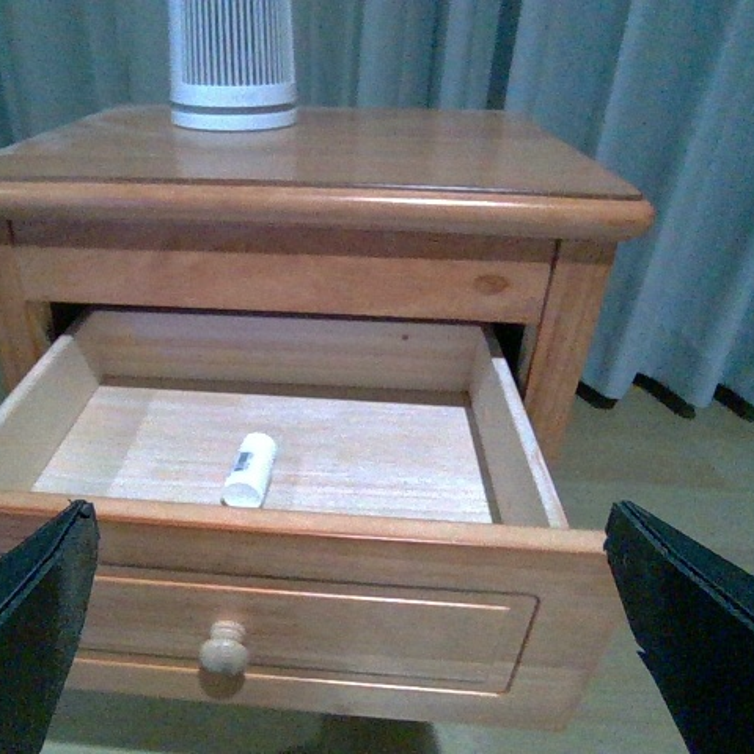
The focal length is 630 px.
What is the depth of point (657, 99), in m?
0.885
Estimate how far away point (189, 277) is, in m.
0.453
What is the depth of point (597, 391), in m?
1.133
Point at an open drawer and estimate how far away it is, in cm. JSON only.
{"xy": [423, 603], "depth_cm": 29.9}
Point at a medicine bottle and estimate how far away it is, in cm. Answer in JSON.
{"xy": [252, 468], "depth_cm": 43.0}
